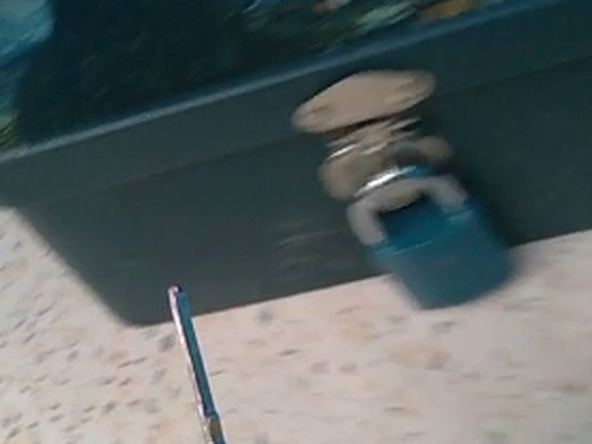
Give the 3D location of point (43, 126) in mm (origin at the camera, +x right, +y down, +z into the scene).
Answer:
(-49, -19, 158)

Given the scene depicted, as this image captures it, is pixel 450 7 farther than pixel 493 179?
No

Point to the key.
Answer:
(204, 389)

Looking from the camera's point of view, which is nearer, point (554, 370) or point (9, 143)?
point (9, 143)

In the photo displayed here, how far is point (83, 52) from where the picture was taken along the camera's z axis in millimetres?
167

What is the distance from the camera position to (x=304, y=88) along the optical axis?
149mm

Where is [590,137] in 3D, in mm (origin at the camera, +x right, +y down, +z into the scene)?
(57, -17, 167)

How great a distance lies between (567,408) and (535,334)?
1.8 cm

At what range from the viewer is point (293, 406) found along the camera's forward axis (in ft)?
0.631

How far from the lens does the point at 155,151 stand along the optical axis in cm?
16.1

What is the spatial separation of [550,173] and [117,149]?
88 mm

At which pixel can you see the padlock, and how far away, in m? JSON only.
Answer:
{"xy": [431, 247], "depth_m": 0.173}

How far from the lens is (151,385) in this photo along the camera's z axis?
0.678 feet

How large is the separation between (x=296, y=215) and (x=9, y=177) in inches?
2.44

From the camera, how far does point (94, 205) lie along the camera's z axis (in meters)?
0.173

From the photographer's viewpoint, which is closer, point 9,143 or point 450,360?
point 9,143

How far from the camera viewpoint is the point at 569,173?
176mm

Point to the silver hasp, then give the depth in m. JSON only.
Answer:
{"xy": [376, 111], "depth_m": 0.153}

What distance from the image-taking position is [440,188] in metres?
0.168

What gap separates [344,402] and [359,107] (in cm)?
7.2
